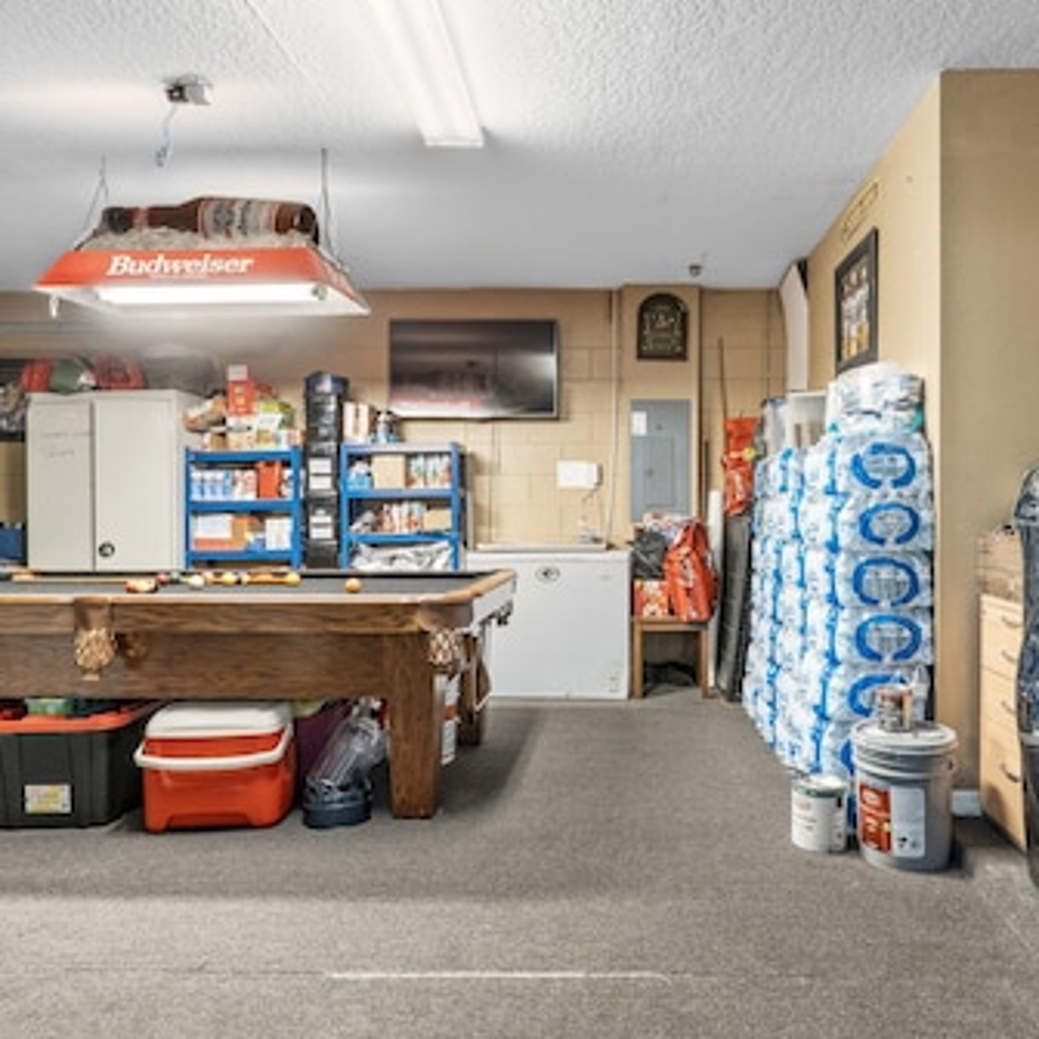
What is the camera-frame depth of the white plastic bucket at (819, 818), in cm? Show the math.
Edges: (819, 774), (819, 853)
Real span parallel to the image plane: about 24.2 cm
Span in the image = 853 - 774 = 79 px
Focal length: about 930 px
Depth = focal length * real span / span in the image = 930 * 24.2 / 79 = 284.9 cm
